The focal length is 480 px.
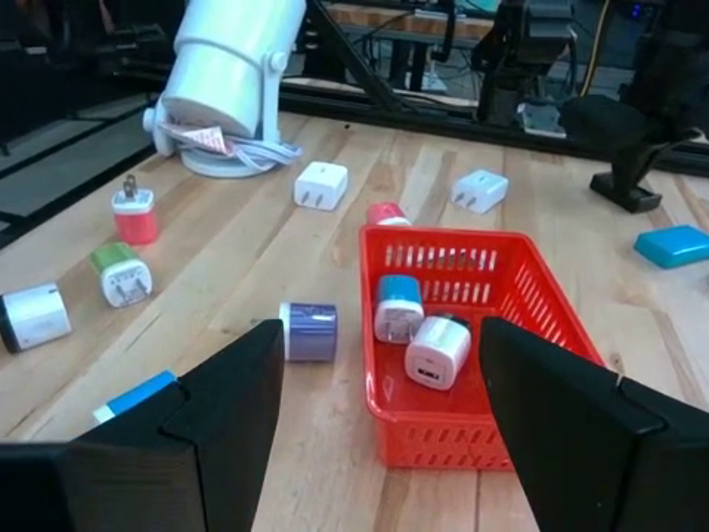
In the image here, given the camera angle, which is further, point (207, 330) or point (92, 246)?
point (92, 246)

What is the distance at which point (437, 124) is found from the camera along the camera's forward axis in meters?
0.627

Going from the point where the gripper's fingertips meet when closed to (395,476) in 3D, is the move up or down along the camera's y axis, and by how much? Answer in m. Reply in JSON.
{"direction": "down", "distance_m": 0.085}

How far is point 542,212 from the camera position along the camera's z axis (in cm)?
47.3

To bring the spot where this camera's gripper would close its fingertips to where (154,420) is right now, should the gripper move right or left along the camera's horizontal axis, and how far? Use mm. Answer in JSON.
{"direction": "left", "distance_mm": 36}

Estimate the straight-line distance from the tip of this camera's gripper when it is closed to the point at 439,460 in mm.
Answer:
144

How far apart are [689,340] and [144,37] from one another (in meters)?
0.773

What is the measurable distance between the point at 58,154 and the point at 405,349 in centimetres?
268.9

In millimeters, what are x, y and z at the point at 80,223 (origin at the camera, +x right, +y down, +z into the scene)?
(-230, -35, 399)

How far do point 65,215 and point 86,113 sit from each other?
10.033ft

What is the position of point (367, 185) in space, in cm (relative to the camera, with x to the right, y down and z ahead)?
(1.3, -8.3, 49.7)

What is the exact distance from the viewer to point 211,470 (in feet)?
0.213

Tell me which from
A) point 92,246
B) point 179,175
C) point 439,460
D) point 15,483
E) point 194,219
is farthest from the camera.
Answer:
point 179,175

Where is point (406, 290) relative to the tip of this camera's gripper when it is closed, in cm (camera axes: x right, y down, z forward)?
(2.4, -0.2, 19.5)

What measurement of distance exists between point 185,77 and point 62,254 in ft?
0.628

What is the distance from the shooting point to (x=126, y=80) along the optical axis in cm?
73.4

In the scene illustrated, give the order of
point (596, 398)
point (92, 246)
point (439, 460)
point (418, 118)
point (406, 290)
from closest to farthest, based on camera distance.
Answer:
point (596, 398) → point (439, 460) → point (406, 290) → point (92, 246) → point (418, 118)

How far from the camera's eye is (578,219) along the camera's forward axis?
0.466 m

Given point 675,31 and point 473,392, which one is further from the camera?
point 675,31

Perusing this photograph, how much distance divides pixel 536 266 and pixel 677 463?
253 mm

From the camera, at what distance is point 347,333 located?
31.6 centimetres

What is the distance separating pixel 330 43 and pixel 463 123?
0.644 feet

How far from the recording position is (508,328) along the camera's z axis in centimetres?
9.6

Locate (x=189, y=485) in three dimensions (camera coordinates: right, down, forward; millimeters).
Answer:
(-20, 27, 58)

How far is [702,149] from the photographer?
60.6 centimetres

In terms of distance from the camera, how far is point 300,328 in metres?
0.276

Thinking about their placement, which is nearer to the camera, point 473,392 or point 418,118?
point 473,392
